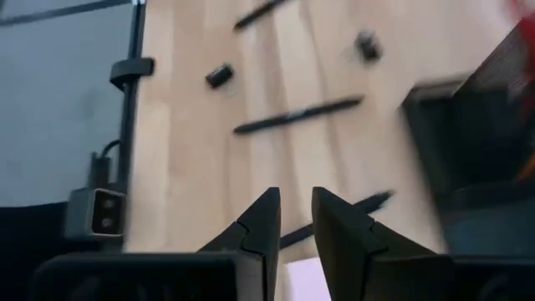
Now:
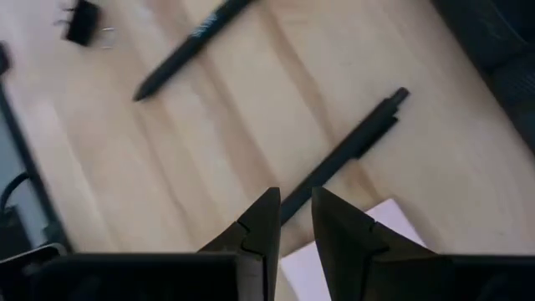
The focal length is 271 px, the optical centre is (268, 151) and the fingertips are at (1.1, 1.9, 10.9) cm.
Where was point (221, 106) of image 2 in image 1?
[285, 159]
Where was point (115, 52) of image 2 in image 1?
[231, 100]
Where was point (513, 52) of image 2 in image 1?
[452, 189]
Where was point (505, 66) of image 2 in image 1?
[446, 195]
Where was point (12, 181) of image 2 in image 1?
[111, 142]
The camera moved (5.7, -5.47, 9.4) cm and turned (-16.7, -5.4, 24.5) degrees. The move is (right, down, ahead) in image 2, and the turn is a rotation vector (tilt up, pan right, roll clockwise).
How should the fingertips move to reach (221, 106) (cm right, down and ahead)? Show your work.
Same point in image 1: (285, 159)
Lens distortion: small
Without the rotation = (285, 159) rotated by (16.7, 5.4, -24.5) degrees = (296, 66)
Shift in x = 296 - 221 = 75 px
Pixels from centre = 296 - 268 = 28 px
Depth = (focal length · move right - pixels from centre · move ahead) / shift = (271 · 5.7 - 28 · 9.4) / 75 = (1544.7 - 263.2) / 75 = 1281.5 / 75 = 17.1 cm
Right of the camera = (x - centre x) · depth / focal length = (221 - 268) · 17.1 / 271 = -3.0 cm
Down from the camera = (y - centre y) · depth / focal length = (106 - 151) · 17.1 / 271 = -2.8 cm
Offset = (right, down, depth) - fingertips = (-3.0, -2.8, 17.1) - (1.1, 1.9, 10.9) = (-4.1, -4.7, 6.2) cm
Is that point where the fingertips would close? no
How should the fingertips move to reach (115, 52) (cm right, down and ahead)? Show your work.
Same point in image 1: (231, 100)
Lens distortion: small
Without the rotation = (231, 100) rotated by (16.7, 5.4, -24.5) degrees = (217, 32)
Shift in x = 217 - 115 = 102 px
Pixels from centre = 217 - 268 = -51 px
Depth = (focal length · move right - pixels from centre · move ahead) / shift = (271 · 5.7 - (-51) · 9.4) / 102 = (1544.7 - (-479.4)) / 102 = 2024.1 / 102 = 19.8 cm
Right of the camera ≈ -11.3 cm
Down from the camera ≈ -7.4 cm
Offset = (right, down, depth) - fingertips = (-11.3, -7.4, 19.8) - (1.1, 1.9, 10.9) = (-12.4, -9.3, 8.9) cm
Is that point where the fingertips would close? no
